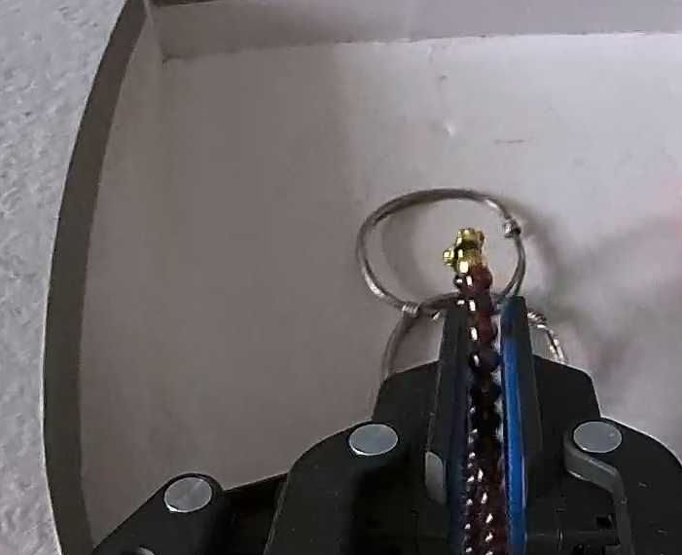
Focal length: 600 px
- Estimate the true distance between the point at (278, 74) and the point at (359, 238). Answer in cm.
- 7.3 cm
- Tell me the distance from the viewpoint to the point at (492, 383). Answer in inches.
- 4.1 in
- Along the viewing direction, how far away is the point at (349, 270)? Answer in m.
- 0.164 m
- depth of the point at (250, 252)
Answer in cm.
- 16.7 cm
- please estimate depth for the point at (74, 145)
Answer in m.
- 0.141 m
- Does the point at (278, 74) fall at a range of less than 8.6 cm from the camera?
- no
